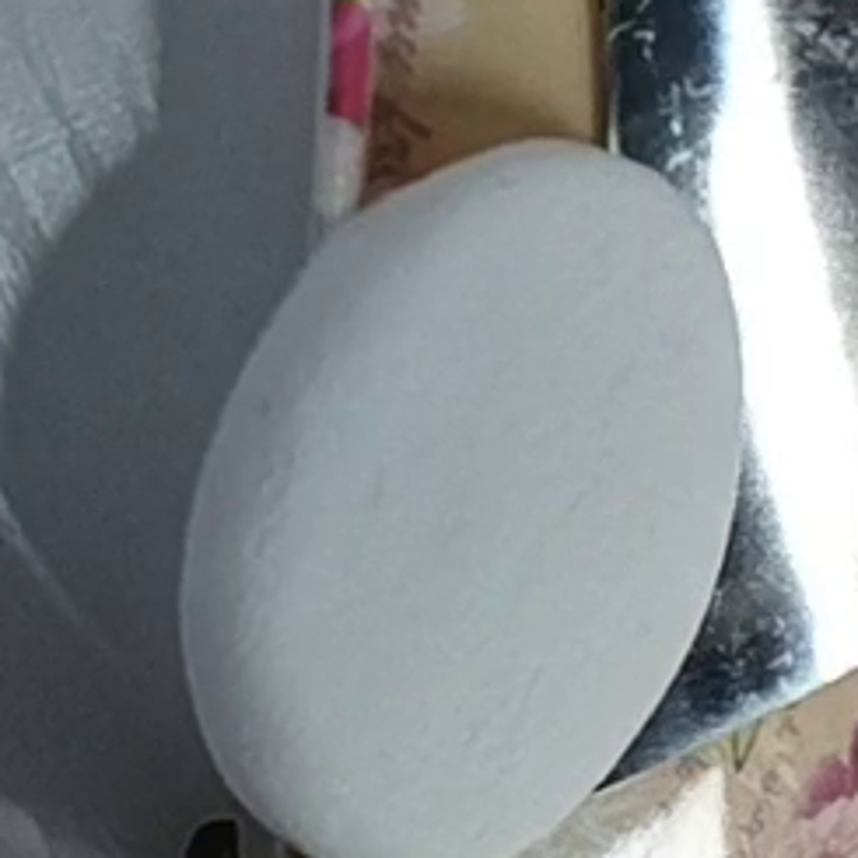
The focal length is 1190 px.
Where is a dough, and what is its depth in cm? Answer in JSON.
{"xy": [471, 474], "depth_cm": 7.5}
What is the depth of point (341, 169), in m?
0.07
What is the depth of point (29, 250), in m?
0.08
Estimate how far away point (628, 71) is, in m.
0.09
